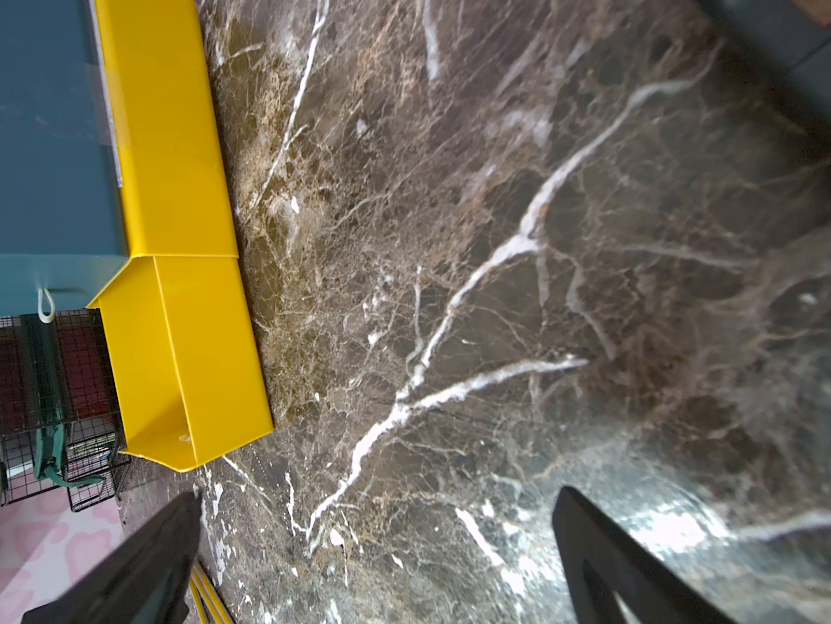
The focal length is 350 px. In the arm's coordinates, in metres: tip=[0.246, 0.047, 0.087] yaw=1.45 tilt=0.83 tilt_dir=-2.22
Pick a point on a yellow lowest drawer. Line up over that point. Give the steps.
Yellow lowest drawer: pixel (177, 326)
Going straight down, the gripper lands at: (495, 426)
Offset right in the image ≈ -0.190 m
Offset up in the image ≈ 0.030 m
Image right, in the arm's axes = (cos(yaw), sin(yaw)) = (cos(1.45), sin(1.45)) = (0.121, 0.993)
Image up, in the arm's axes = (-sin(yaw), cos(yaw)) = (-0.993, 0.121)
Move = offset right × image right + offset up × image up = -0.190 × (0.121, 0.993) + 0.030 × (-0.993, 0.121) = (-0.053, -0.185) m
Goal = tip + move = (0.246, 0.047) + (-0.053, -0.185) = (0.193, -0.138) m
Distance to move = √((-0.053)² + (-0.185)²) = 0.192 m
Lined up to begin with (within 0.02 m)? 0.192 ≥ 0.02, so no
